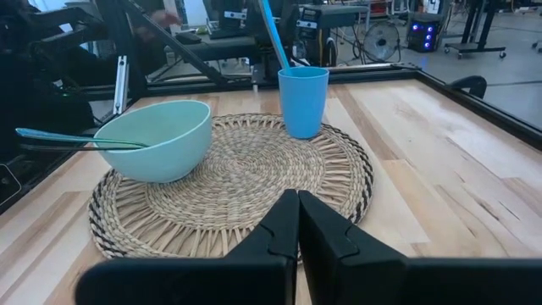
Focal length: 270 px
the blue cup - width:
71 millimeters
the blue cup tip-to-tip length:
120 millimeters
